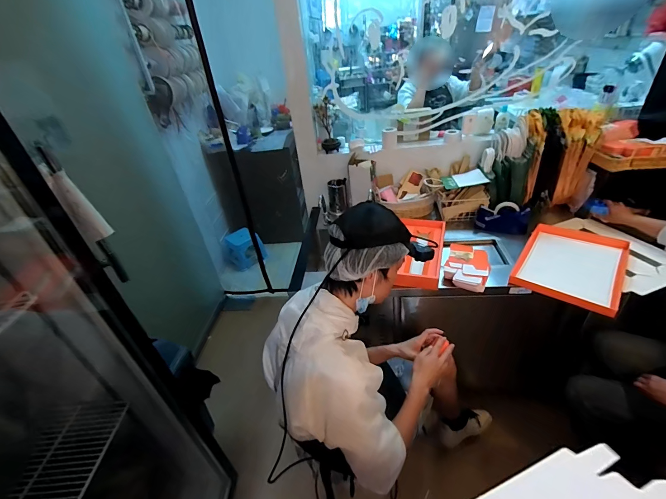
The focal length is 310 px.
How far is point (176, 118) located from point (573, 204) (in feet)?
7.477

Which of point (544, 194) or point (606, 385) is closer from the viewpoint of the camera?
point (606, 385)

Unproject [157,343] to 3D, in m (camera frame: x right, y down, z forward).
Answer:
(-0.709, 0.381, 1.271)

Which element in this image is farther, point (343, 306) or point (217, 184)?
point (217, 184)

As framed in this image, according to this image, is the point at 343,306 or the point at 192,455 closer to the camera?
the point at 343,306

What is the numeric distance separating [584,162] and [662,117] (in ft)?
1.357

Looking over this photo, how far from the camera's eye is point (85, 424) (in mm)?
889

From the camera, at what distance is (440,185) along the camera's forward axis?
1535mm

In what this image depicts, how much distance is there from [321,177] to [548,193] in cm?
108.5

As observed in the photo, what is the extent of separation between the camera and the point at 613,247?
3.982ft

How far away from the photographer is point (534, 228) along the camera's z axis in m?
1.434

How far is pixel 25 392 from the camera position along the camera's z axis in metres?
0.828

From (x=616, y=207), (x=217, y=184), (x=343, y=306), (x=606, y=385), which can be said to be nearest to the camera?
(x=343, y=306)

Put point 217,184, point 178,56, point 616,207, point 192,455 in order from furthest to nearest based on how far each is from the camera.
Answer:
1. point 217,184
2. point 178,56
3. point 616,207
4. point 192,455

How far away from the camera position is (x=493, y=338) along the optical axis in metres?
1.604

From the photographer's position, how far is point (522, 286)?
1129 millimetres

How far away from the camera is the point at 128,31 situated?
1.687 metres

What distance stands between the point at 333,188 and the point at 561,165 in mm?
1034

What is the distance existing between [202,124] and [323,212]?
54.29 inches

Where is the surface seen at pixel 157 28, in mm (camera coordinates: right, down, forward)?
(-1053, -1324, 1887)

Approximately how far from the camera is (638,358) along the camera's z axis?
113.7 cm

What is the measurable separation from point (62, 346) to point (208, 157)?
1950 millimetres

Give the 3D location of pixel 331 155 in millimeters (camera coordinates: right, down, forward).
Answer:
(-6, -500, 1679)
